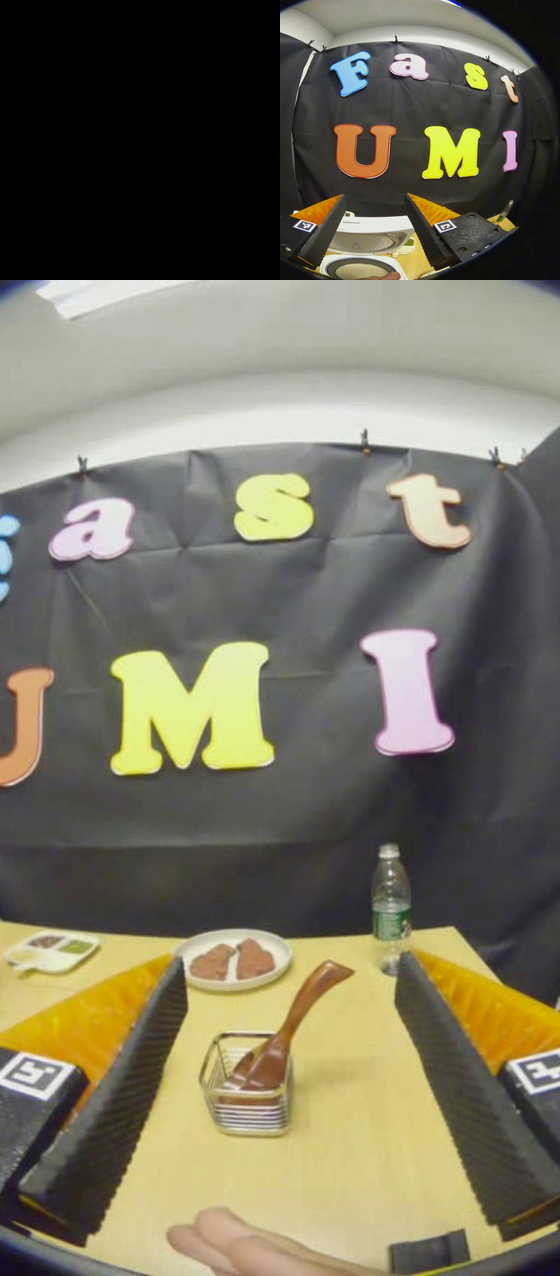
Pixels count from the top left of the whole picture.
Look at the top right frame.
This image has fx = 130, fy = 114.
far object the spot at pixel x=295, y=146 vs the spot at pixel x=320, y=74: the spot at pixel x=320, y=74
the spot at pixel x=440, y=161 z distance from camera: 59.9 cm
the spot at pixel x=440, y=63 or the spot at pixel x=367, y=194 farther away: the spot at pixel x=440, y=63
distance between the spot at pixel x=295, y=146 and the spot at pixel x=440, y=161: 76.0 cm
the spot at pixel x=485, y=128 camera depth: 64.3 cm
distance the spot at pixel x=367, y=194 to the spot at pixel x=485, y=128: 74.1 cm
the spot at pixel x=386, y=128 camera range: 55.9 cm
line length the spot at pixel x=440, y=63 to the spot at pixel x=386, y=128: 56.6 cm
